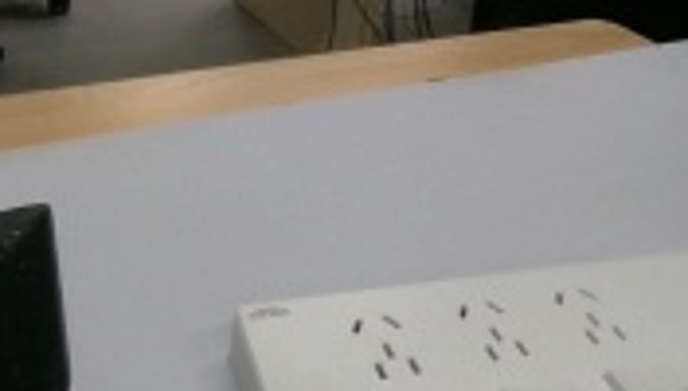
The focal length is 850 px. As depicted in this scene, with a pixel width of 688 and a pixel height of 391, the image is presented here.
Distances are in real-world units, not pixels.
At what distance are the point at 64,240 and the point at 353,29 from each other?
4.970 ft

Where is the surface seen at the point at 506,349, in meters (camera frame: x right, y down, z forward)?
(0.060, 0.057, 0.312)

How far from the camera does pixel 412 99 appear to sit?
53.2cm

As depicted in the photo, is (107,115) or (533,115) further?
(533,115)

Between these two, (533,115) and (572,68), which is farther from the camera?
(572,68)

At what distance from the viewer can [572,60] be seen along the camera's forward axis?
2.064 feet

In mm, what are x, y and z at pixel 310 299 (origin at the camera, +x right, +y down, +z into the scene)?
(-12, 39, 322)

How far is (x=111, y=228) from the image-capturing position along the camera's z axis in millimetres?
383

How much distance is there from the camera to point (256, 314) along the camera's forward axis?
1.019ft

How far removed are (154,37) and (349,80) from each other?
1.523m

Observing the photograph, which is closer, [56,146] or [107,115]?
[56,146]

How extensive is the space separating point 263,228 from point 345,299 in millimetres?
86

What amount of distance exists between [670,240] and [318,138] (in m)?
0.195

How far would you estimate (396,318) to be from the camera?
0.320 metres

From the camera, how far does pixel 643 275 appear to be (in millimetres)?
364

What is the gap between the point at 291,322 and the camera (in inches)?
12.22

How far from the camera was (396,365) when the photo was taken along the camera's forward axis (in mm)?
298

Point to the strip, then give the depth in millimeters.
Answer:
(517, 385), 297 millimeters
